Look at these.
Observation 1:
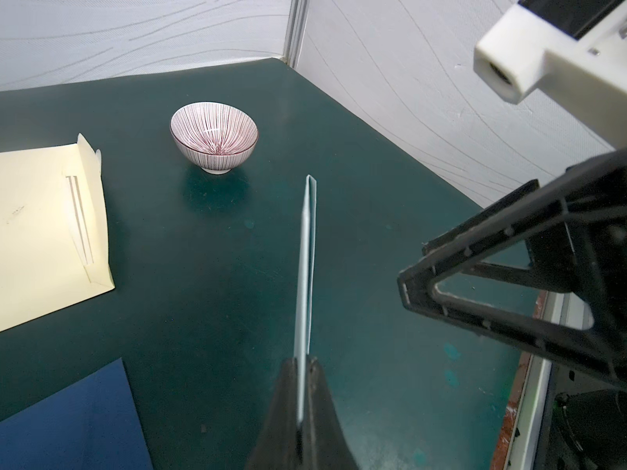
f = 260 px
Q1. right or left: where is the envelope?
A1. Left.

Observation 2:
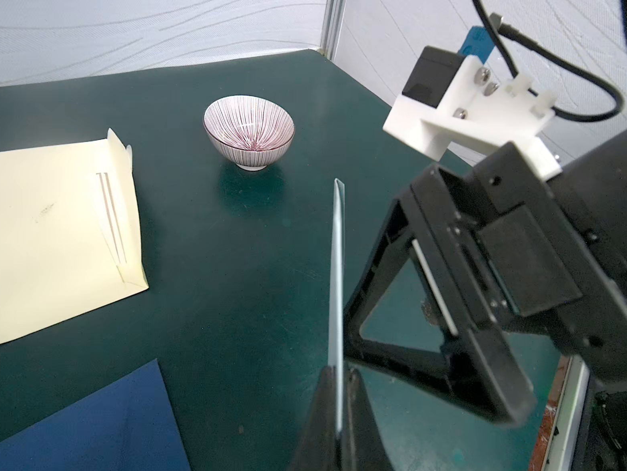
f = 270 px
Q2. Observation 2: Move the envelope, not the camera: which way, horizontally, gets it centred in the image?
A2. Right.

